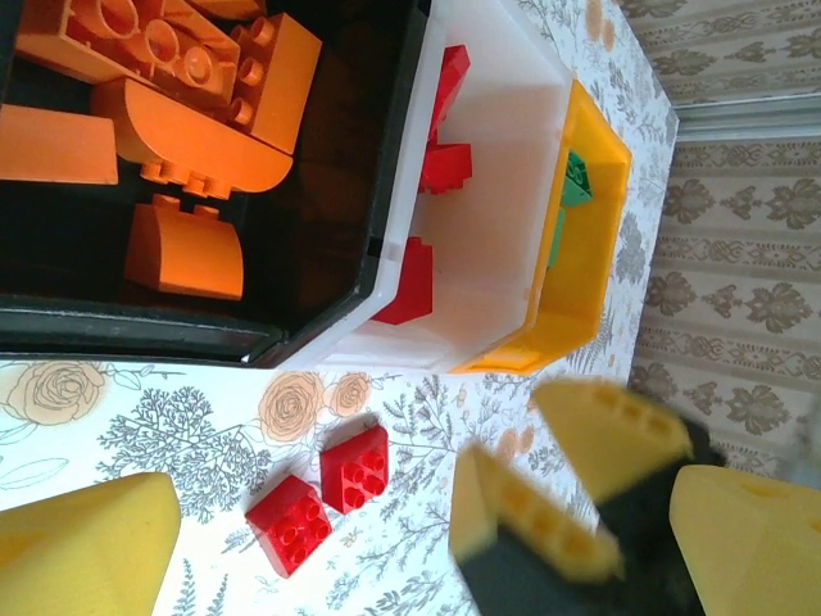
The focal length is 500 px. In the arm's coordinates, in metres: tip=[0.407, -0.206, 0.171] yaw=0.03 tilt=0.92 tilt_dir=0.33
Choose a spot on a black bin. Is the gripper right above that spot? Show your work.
Black bin: at (193, 336)
Spot straight below the gripper: (147, 368)
Error right in the picture ~ 0.014 m
Error up in the picture ~ 0.010 m
Picture right, in the arm's axes = (cos(yaw), sin(yaw)) = (cos(0.03), sin(0.03)) = (1.000, 0.030)
Picture up, in the arm's axes = (-sin(yaw), cos(yaw)) = (-0.030, 1.000)
Move = error right * picture right + error up * picture up = 0.014 * (1.000, 0.030) + 0.010 * (-0.030, 1.000) = (0.014, 0.010) m
Target = tip + move = (0.407, -0.206) + (0.014, 0.010) = (0.421, -0.196) m
Distance to move = sqrt(0.014**2 + 0.010**2) = 0.017 m
Lined up (within 0.02 m)? 0.017 < 0.02, so yes
